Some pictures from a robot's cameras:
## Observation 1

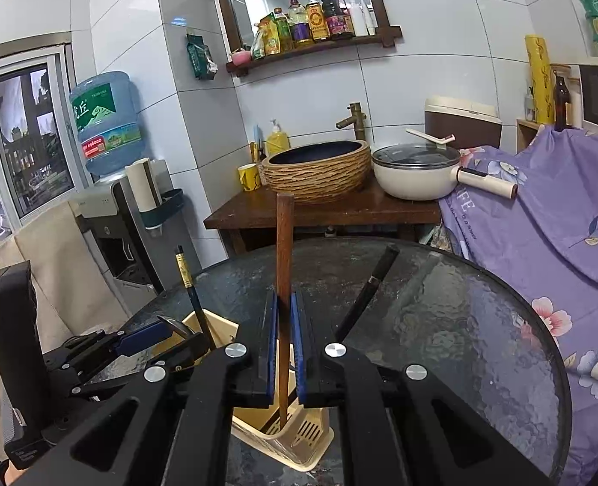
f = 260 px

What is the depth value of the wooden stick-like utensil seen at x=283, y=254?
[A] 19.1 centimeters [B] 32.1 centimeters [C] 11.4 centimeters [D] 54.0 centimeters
C

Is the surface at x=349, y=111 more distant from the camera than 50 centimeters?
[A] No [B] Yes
B

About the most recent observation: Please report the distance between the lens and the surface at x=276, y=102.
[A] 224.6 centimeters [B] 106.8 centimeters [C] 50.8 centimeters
B

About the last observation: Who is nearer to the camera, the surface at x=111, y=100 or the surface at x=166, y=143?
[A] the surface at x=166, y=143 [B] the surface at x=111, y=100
B

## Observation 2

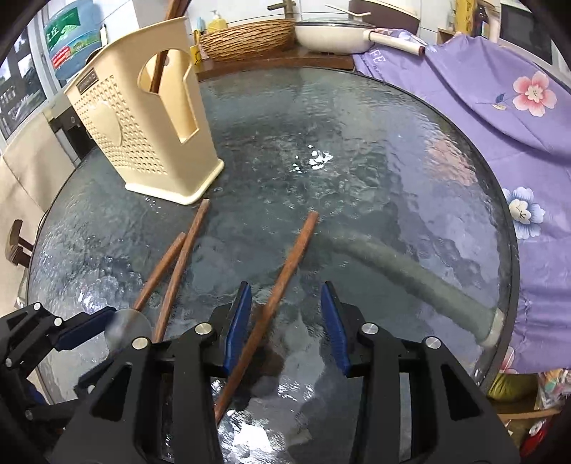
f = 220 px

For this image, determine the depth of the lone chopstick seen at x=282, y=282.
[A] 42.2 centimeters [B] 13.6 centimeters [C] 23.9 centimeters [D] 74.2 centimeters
B

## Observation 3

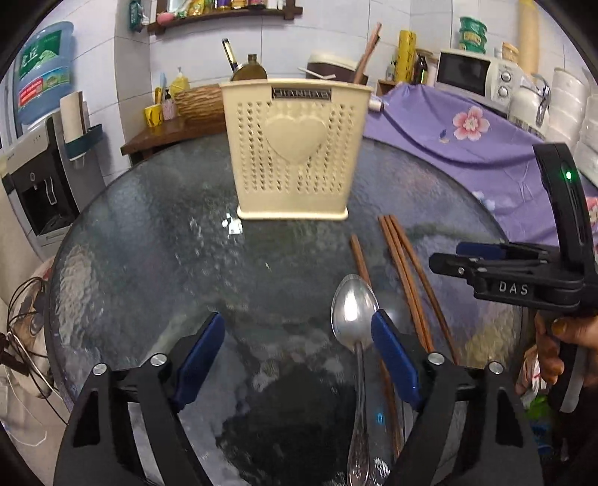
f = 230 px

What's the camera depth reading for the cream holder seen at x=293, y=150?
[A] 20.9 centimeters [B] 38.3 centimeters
A

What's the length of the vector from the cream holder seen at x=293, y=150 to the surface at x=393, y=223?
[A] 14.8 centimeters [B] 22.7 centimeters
A

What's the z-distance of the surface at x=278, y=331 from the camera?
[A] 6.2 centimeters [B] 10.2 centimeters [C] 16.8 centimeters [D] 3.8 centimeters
C

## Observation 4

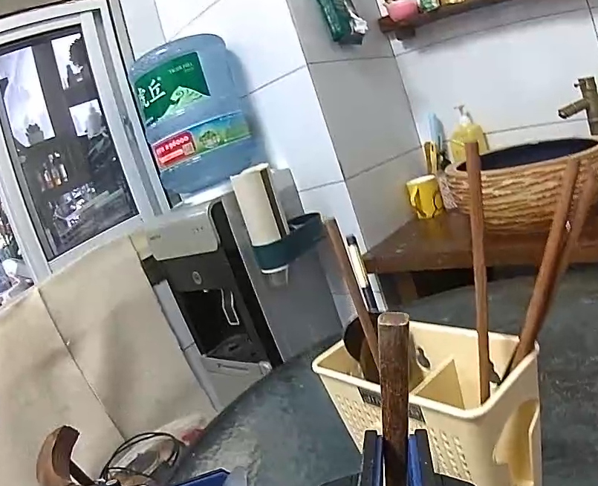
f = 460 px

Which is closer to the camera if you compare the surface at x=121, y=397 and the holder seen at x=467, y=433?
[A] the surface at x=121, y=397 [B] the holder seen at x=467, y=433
B

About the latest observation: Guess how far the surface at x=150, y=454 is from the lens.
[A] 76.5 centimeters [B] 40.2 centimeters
A

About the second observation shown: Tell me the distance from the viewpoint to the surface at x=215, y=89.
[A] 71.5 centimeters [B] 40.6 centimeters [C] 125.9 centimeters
B

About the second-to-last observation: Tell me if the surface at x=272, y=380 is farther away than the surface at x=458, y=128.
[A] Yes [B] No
B

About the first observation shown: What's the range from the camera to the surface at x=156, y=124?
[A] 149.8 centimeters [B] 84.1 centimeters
B

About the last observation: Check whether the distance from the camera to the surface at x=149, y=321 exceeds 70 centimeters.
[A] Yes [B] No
A

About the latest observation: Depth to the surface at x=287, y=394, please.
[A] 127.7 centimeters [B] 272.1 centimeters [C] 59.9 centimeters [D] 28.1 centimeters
C

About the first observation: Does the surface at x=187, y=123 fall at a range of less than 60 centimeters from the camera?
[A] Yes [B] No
B

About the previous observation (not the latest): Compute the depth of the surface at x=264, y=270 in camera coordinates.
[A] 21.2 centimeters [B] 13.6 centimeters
A

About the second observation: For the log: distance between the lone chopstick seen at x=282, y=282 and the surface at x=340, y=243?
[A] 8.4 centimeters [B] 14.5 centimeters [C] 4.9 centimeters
C

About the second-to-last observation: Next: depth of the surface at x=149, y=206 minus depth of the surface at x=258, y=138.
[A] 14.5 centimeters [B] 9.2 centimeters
B

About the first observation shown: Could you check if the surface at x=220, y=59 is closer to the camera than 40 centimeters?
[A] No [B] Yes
A

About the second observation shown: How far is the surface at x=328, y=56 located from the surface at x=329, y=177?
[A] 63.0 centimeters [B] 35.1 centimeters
A

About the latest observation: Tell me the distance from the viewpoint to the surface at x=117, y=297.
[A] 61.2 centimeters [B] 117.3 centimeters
B

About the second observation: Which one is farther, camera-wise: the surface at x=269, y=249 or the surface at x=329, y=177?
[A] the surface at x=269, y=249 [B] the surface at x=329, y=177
B

